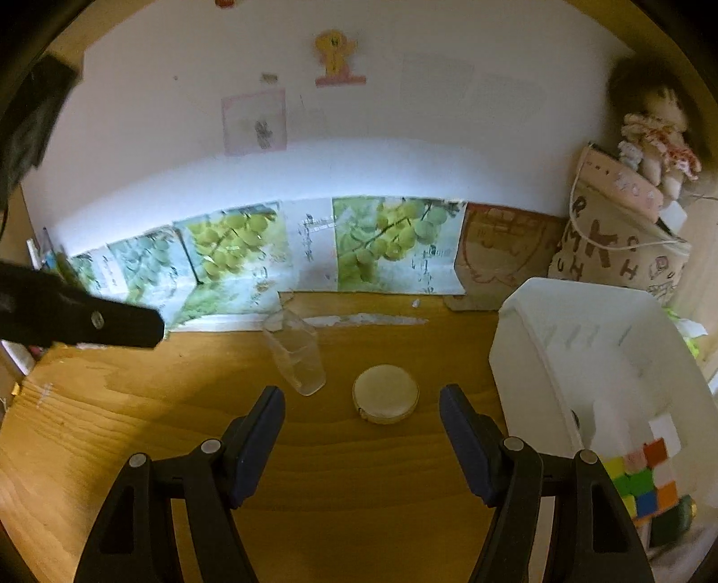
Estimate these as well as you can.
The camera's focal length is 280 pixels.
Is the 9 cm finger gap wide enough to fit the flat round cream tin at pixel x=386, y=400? yes
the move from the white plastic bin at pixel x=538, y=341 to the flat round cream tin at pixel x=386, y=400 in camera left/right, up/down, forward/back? 9.6 cm to the left, 4.9 cm down, 5.5 cm forward
